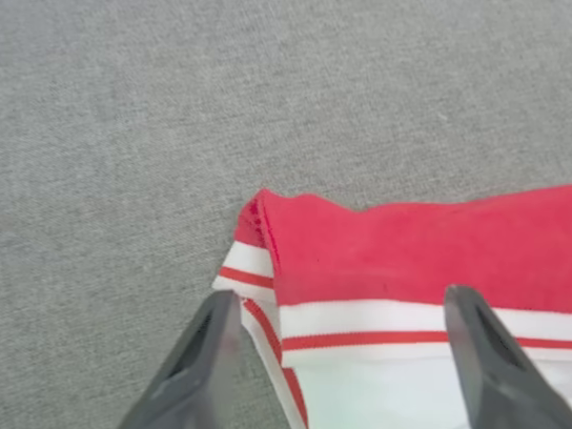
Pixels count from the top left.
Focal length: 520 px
the spot at x=421, y=131 z distance from camera - 219 mm
front-most of the spot at x=301, y=20, the spot at x=218, y=321 - the spot at x=218, y=321
3D distance between the spot at x=346, y=314 and the spot at x=530, y=274 - 70 mm
measured depth of the spot at x=346, y=314 - 167 mm
far object the spot at x=140, y=179 vs the spot at x=530, y=274 - the spot at x=140, y=179
distance from the spot at x=421, y=131 to the spot at x=441, y=423 - 120 mm
the spot at x=441, y=423 range from camera - 152 mm
